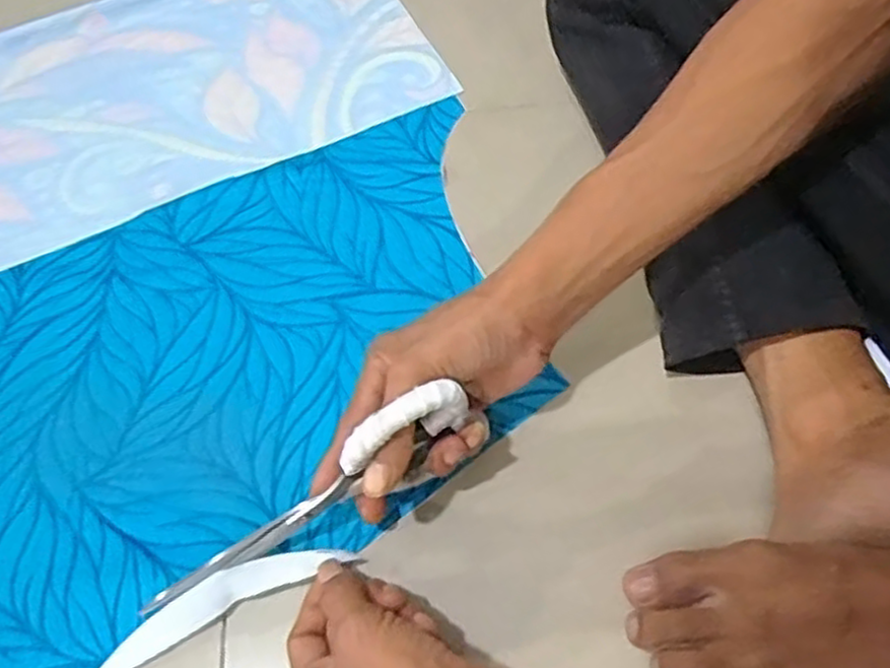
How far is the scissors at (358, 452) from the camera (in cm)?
39.3
